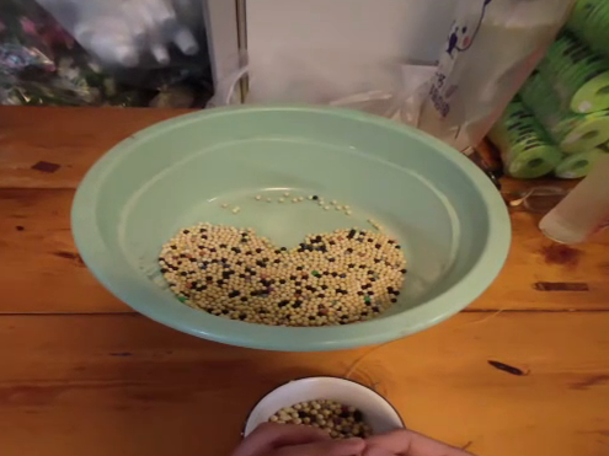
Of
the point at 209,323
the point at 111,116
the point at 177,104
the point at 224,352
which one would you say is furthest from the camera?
the point at 177,104

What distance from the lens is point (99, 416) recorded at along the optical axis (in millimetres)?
256

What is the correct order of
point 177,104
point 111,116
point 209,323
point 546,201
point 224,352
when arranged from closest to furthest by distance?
point 209,323
point 224,352
point 546,201
point 111,116
point 177,104

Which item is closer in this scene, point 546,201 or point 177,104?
point 546,201

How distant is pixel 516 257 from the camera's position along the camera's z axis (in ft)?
1.48

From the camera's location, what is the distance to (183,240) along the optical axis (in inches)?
16.46

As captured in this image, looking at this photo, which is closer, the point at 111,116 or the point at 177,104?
the point at 111,116

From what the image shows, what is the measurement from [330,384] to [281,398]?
3.9cm

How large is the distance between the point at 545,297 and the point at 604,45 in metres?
0.31

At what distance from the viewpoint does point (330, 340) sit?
23.7 centimetres

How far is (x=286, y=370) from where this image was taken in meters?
0.31

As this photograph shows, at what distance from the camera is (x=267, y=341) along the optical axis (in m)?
0.23

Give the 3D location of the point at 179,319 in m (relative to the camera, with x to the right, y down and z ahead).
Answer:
(-0.080, 0.076, 0.233)

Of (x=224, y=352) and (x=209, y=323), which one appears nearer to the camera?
(x=209, y=323)

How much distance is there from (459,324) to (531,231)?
0.20 m

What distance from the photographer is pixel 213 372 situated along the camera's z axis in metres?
0.30

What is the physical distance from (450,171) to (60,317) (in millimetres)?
400

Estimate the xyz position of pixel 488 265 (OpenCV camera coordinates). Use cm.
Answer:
(13.5, 3.8, 29.5)

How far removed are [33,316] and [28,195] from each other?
0.698ft

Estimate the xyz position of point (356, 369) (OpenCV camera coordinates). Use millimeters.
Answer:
(47, 162, 314)

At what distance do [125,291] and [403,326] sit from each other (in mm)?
186

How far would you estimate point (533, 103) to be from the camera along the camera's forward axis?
57.1 cm

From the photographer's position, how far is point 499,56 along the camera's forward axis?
494 mm
